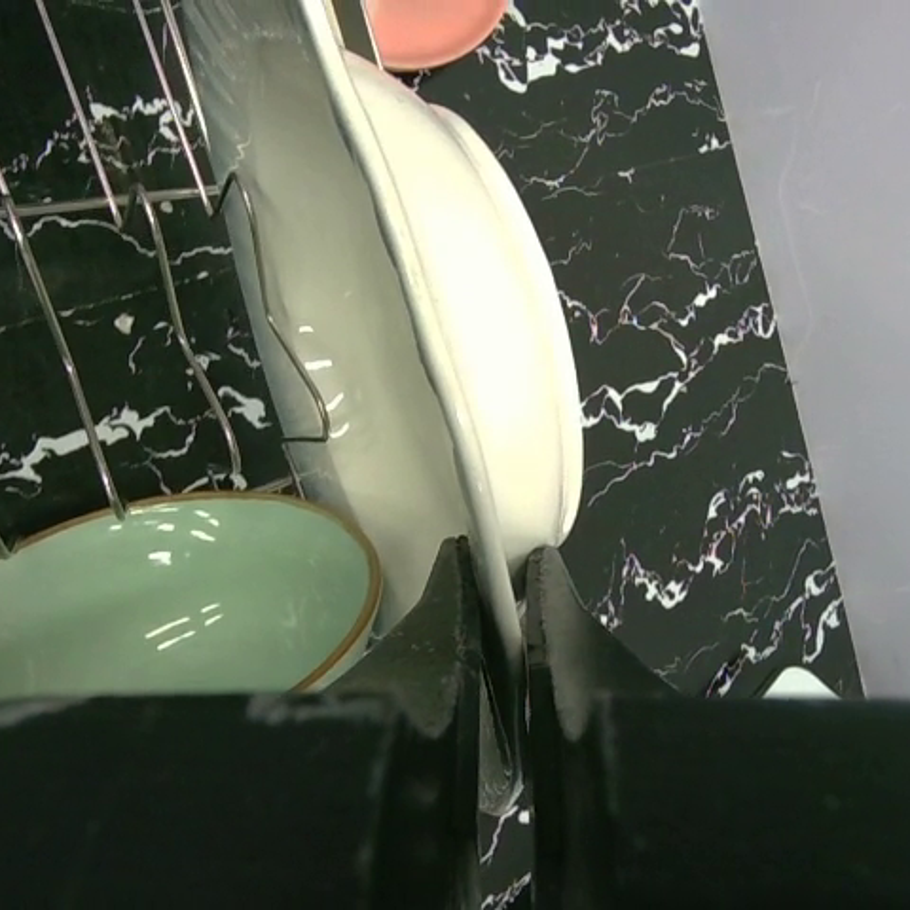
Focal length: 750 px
Query: Please find the distance between the pale green bowl located at <146, 605> and the gripper's fingertips. In cm, please.
Result: 17.3 cm
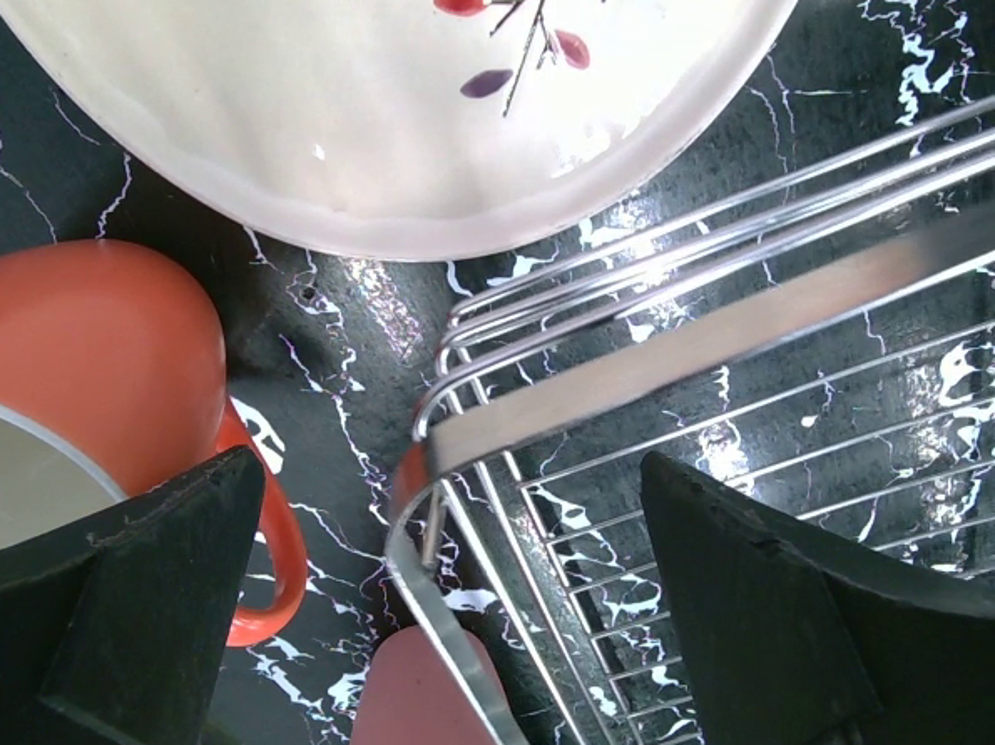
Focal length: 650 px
Query: Please find the distance between the pink mug located at <420, 715> and the gripper's fingertips. In cm, please.
Result: 14.4 cm
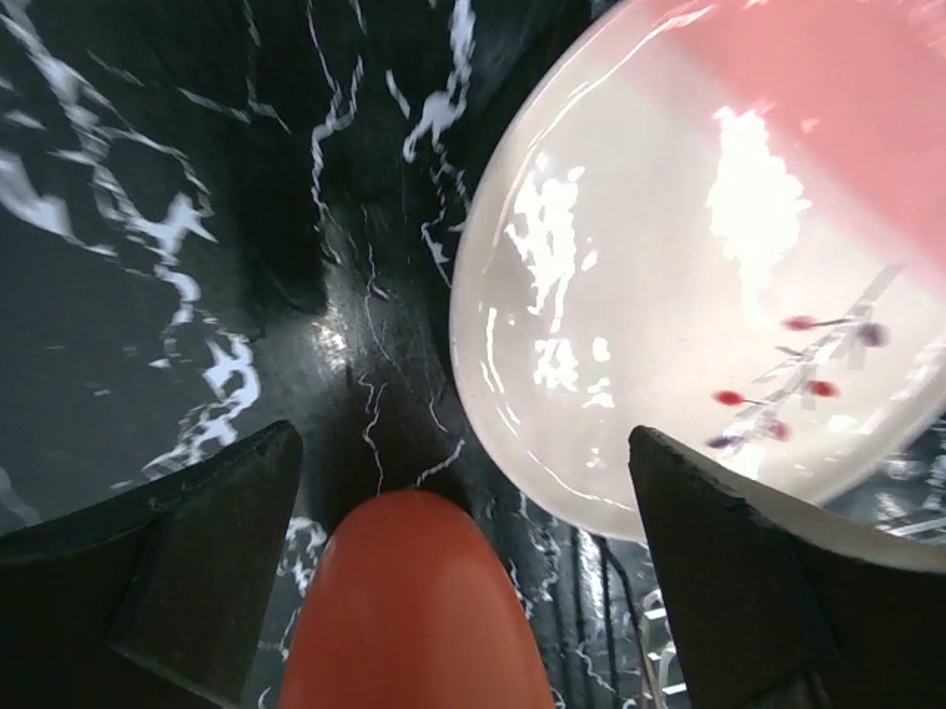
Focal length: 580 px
Query: Please find the distance between the glossy round pink-and-peach plate located at <710, 282> and the gripper's fingertips. In cm, please.
Result: 10.5 cm
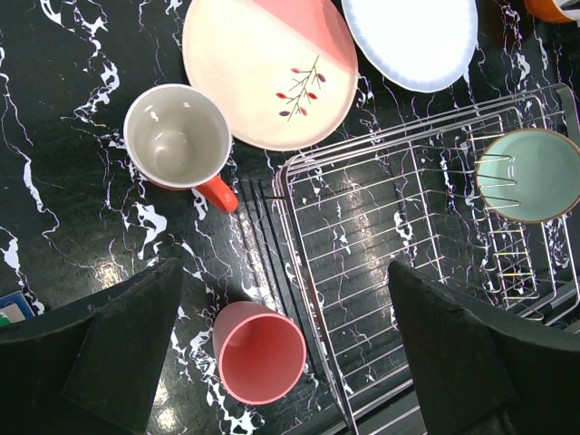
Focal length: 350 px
Query: Please find the distance between the pink mug located at <262, 352> and the gripper's fingertips. In cm, please.
Result: 24.7 cm
